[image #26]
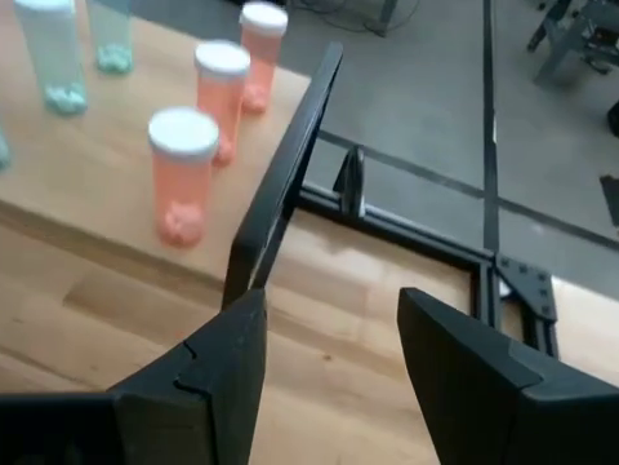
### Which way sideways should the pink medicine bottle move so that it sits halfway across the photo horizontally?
right

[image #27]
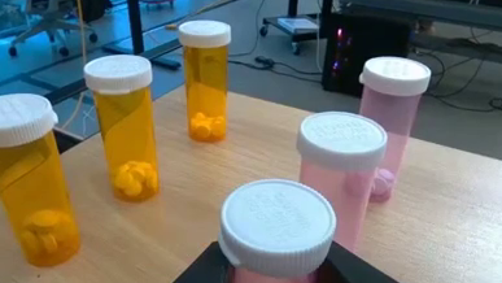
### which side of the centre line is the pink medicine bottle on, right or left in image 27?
right

